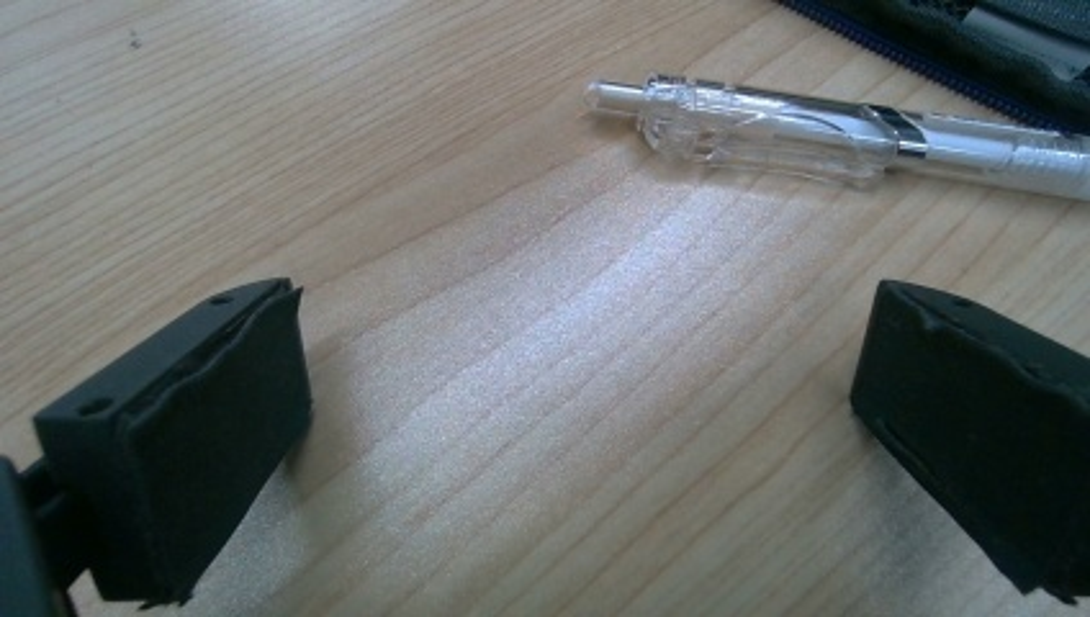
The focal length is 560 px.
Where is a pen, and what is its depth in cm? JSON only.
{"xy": [713, 122], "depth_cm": 11.2}
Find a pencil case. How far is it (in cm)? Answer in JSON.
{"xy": [1001, 47], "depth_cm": 12.1}
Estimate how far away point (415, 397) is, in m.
0.097
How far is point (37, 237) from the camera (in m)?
0.108
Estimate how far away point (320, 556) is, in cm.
8.7
